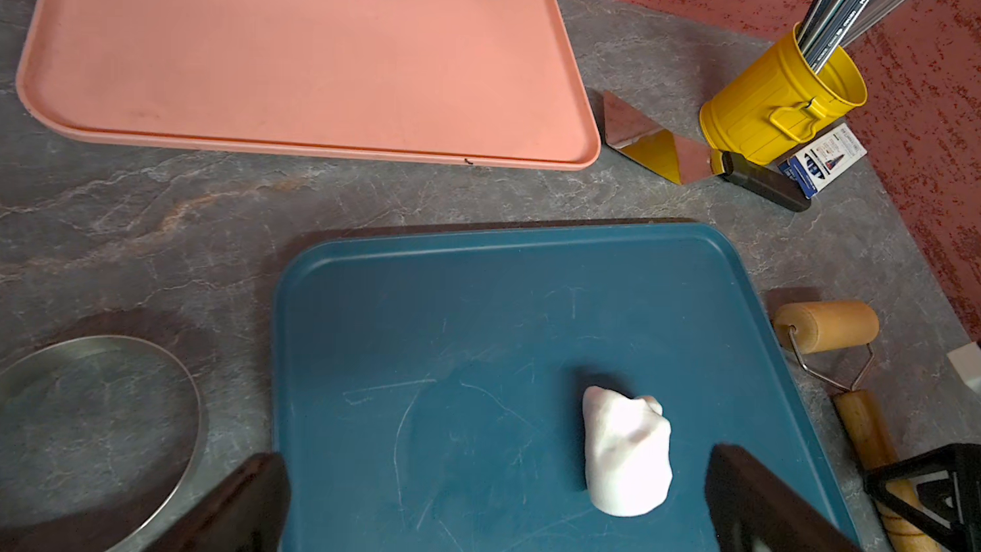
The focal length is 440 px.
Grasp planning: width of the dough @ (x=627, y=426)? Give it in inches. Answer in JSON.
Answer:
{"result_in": 1.8}
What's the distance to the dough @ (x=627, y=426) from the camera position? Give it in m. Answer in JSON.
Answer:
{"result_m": 0.248}
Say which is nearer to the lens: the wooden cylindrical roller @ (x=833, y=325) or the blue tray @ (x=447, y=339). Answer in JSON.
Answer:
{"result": "blue tray"}
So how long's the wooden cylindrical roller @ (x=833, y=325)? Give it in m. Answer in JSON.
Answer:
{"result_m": 0.098}
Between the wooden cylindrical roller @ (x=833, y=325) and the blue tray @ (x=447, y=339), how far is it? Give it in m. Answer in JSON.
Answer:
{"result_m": 0.334}
